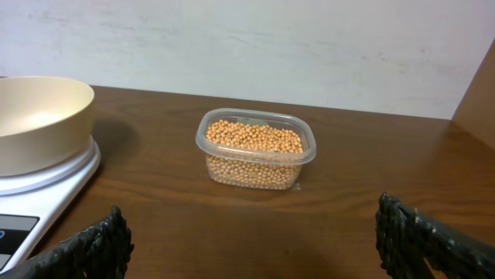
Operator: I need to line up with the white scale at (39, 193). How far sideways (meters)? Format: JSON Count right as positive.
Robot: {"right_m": -0.229}
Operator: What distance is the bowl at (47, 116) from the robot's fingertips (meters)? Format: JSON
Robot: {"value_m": 0.395}
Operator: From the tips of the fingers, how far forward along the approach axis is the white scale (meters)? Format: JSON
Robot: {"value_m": 0.152}
